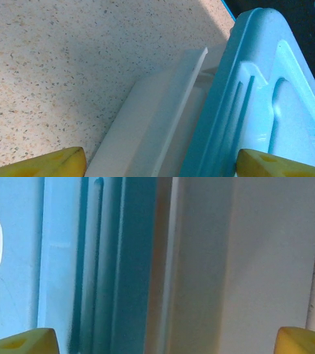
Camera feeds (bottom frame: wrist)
Operator: Shift needed to aim at the white latch located at (200,255), excluding any forward motion?
Robot: right: 1.4 cm; up: 0.6 cm
Operator: Along the approach vector, what's the offset from the TCP to the white latch located at (200,255)?
(a) 6.9 cm
(b) 2.2 cm
(c) 3.9 cm
Robot: c
